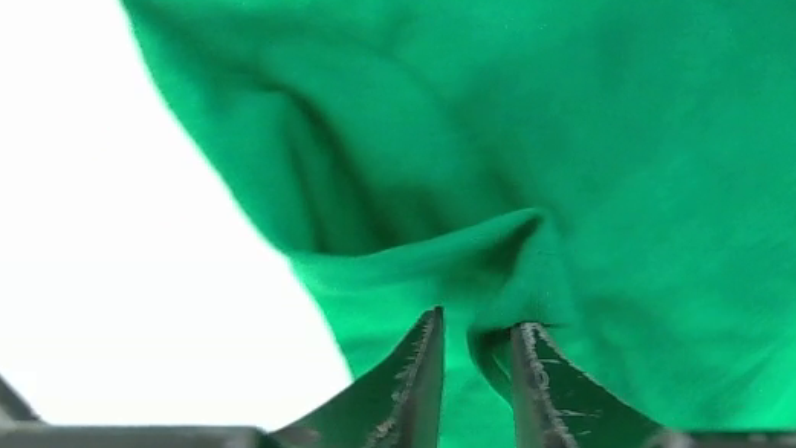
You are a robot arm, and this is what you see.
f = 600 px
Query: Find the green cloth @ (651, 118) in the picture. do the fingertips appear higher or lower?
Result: Lower.
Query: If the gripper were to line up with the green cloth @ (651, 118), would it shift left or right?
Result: Right.
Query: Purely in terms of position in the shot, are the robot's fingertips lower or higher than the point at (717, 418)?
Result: Higher.
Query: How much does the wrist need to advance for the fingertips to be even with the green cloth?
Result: 36 millimetres.
